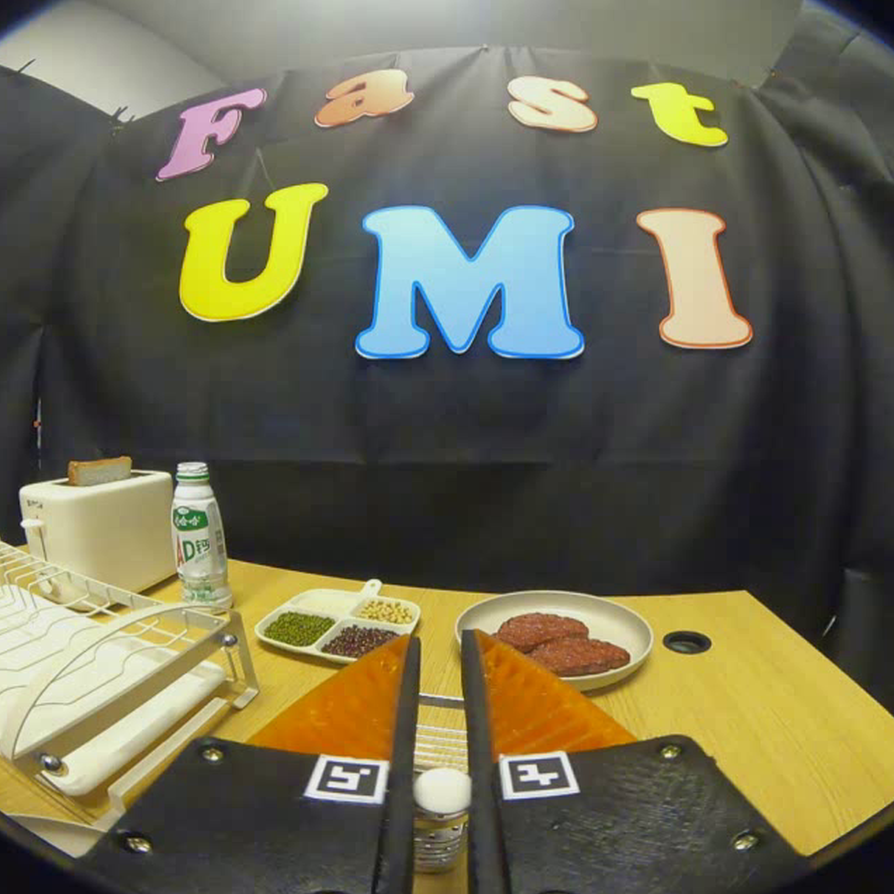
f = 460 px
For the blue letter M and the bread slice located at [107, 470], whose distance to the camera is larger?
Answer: the blue letter M
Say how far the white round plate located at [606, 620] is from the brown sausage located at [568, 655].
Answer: 10.8 centimetres
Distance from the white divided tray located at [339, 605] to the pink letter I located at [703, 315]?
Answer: 75.2 centimetres
